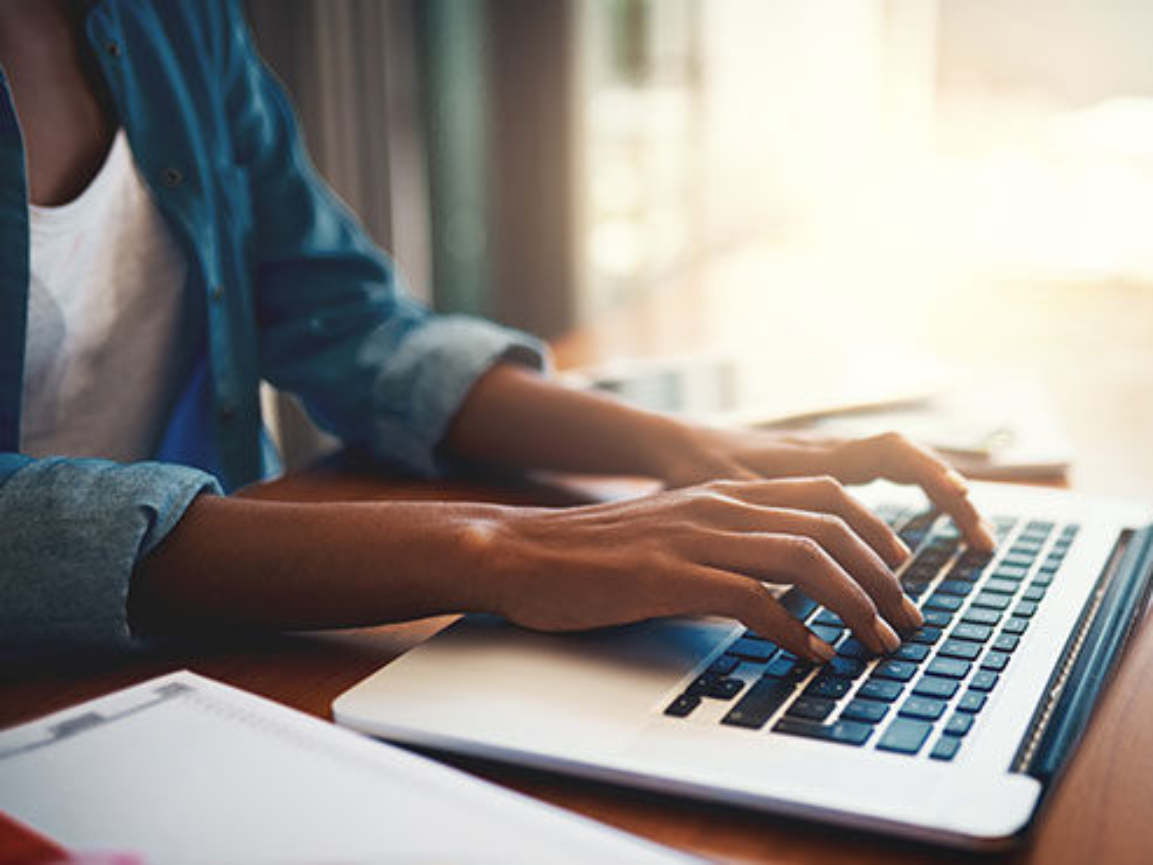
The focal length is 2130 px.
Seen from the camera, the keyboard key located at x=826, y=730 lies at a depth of 672 millimetres.
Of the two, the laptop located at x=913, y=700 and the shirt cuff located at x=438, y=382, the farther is the shirt cuff.
